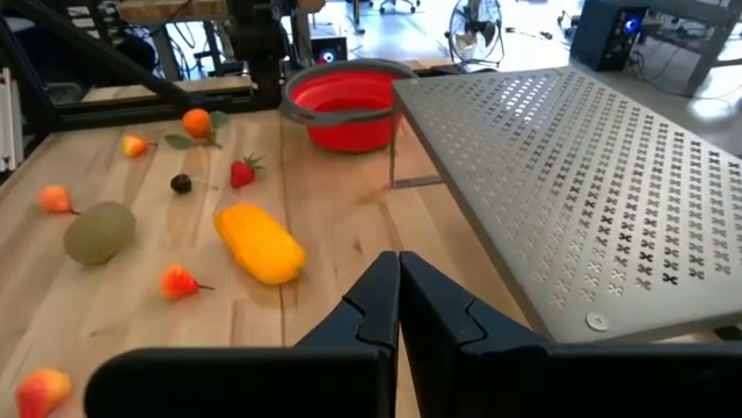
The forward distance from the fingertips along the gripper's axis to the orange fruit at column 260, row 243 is 22.3 centimetres.
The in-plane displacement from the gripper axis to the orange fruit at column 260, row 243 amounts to 11.2 centimetres left and 9.9 centimetres down.
